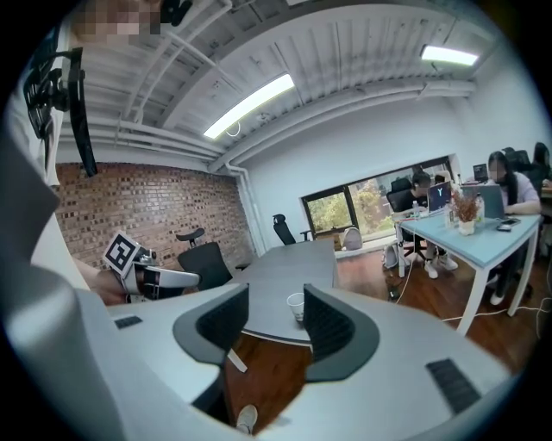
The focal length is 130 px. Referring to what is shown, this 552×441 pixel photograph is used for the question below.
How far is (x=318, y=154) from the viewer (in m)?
2.236

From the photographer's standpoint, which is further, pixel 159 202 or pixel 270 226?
pixel 270 226

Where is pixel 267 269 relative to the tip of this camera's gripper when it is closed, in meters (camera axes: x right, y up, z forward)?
(-0.061, -0.356, 0.918)

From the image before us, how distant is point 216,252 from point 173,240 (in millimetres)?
726

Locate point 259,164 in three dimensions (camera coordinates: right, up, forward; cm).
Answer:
(-37.2, 122.1, 272.2)

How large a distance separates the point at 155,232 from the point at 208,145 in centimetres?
156.6

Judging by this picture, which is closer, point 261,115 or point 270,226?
point 261,115

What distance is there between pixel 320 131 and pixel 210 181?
234.5cm

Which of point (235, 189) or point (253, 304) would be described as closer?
point (253, 304)

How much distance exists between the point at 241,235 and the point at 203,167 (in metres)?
1.599

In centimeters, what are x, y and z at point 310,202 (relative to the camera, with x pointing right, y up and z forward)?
(70.0, 34.1, 261.4)

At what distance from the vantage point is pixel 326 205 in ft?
8.197

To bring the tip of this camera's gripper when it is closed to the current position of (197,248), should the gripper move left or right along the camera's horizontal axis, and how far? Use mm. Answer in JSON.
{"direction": "left", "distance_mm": 848}

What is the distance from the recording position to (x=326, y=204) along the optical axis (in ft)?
8.192

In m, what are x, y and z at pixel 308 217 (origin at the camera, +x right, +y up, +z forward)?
(0.664, 0.039, 2.626)

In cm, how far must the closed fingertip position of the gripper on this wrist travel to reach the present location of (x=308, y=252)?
108.2

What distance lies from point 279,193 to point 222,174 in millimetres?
1297

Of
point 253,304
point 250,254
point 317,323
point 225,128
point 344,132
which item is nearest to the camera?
point 317,323

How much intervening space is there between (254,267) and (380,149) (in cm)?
275.9

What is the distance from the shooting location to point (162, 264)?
1291 mm

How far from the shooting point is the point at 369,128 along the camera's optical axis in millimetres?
1792

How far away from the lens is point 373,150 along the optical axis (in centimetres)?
184.6

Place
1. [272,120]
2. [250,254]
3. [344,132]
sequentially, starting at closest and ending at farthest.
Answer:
[344,132], [272,120], [250,254]

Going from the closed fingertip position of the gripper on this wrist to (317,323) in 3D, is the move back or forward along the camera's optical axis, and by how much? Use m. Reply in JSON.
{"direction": "back", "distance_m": 0.033}

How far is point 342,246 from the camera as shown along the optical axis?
2351 millimetres

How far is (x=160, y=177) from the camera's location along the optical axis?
4.915ft

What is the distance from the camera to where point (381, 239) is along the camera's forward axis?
211.1 cm
